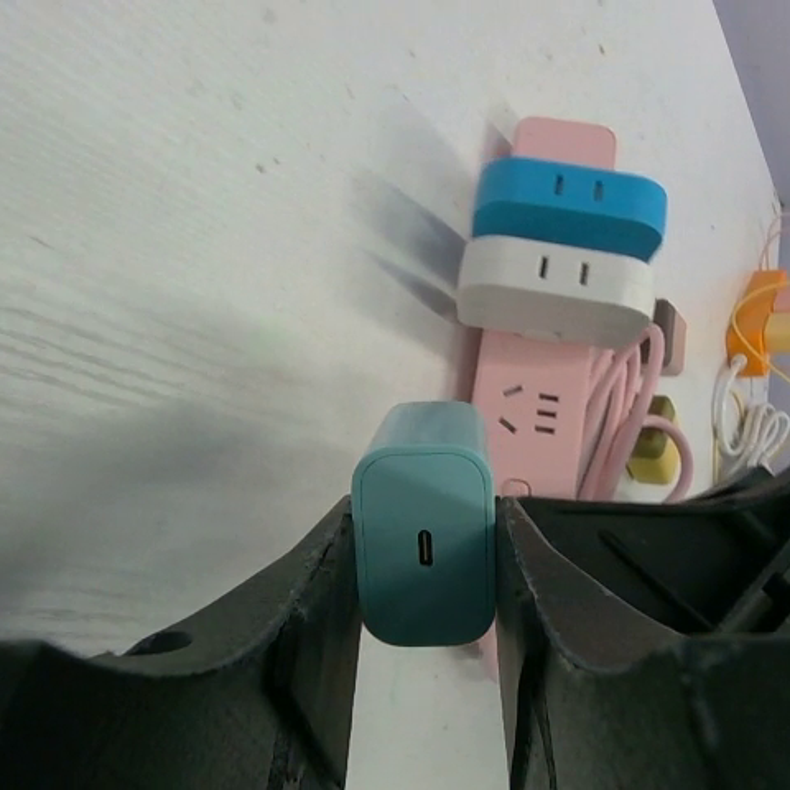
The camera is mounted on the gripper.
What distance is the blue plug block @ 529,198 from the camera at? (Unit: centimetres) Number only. 20.2
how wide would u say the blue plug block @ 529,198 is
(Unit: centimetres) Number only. 2.5
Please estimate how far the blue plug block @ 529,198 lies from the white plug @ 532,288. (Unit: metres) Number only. 0.028
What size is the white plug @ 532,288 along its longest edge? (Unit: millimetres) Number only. 63
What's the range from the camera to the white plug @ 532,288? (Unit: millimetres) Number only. 202
